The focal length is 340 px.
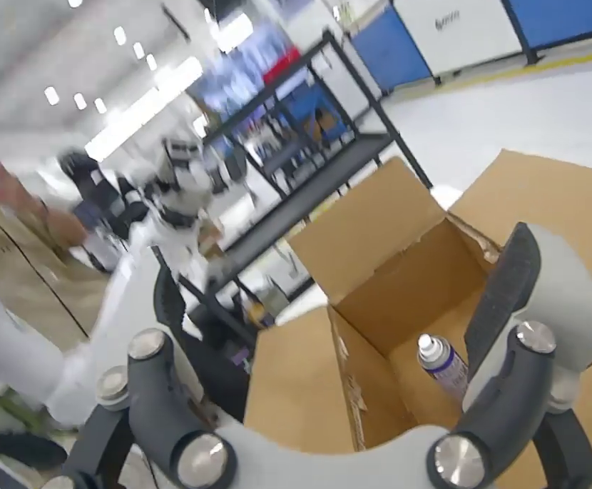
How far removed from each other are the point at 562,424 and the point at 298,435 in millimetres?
337

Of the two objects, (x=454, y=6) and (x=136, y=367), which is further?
(x=454, y=6)

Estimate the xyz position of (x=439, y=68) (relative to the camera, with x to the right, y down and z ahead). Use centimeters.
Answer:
(150.0, -186.6, 337.9)

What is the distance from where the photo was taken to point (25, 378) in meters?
0.570

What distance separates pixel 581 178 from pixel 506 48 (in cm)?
299.4

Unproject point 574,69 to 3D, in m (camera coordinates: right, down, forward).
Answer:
(1.861, -1.159, 1.943)

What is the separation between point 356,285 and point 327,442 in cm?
24.8

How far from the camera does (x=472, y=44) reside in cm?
275.2

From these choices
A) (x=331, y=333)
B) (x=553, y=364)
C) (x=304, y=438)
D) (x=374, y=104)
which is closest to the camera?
(x=553, y=364)

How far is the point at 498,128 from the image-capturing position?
2.088 meters

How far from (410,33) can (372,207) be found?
3675 millimetres

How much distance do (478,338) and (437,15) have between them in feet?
12.159

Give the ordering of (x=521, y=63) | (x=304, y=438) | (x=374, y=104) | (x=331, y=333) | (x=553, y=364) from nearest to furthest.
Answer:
(x=553, y=364) < (x=304, y=438) < (x=331, y=333) < (x=374, y=104) < (x=521, y=63)

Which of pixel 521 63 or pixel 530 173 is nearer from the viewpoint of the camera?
pixel 530 173

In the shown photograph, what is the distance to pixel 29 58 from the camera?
4.947m

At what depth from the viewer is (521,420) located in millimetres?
62

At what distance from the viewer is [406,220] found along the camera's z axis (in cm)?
53.7

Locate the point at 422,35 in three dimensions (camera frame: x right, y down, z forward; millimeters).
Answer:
(1265, -2130, 3213)

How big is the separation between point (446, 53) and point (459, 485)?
153.28 inches

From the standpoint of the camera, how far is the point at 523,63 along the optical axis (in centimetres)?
257.8

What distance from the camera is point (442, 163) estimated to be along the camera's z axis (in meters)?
2.261

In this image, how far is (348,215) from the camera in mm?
578

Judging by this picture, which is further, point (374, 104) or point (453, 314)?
point (374, 104)
